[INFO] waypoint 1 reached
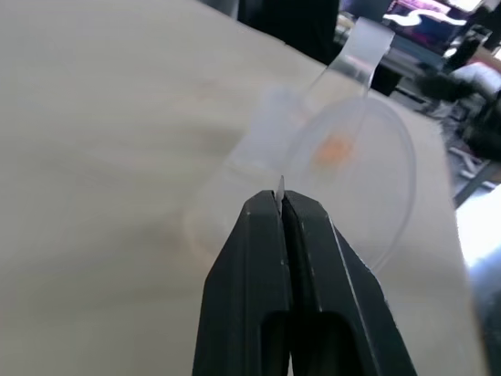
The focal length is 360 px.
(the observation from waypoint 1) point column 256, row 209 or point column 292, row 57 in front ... Point column 256, row 209
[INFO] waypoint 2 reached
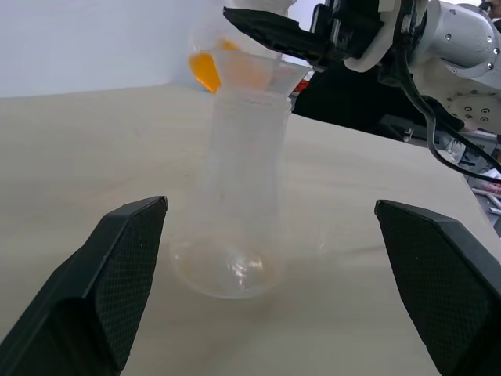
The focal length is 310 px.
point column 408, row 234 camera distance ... 8.3 cm
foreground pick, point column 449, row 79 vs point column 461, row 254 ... Point column 461, row 254
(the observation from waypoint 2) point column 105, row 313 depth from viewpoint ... 6.1 cm
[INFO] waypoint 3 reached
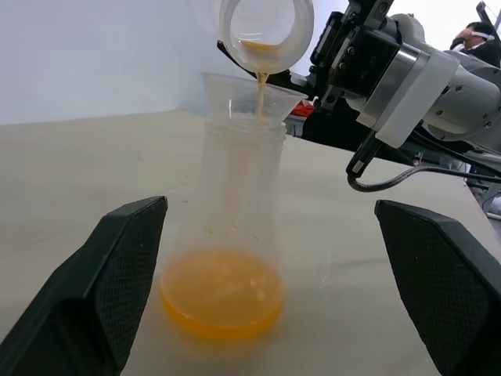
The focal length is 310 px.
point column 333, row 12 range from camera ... 17.9 cm
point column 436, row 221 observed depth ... 7.4 cm
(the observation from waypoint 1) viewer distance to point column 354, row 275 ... 6.5 cm
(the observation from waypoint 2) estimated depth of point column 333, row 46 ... 21.2 cm
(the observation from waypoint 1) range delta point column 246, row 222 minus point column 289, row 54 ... -72.5 cm
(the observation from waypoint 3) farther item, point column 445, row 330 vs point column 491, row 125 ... Point column 491, row 125
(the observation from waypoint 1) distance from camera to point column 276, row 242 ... 6.8 cm
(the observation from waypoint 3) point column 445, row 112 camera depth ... 19.4 cm
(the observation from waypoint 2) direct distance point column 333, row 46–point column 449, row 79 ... 10.7 cm
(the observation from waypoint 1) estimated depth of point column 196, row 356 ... 5.9 cm
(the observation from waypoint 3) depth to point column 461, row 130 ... 20.8 cm
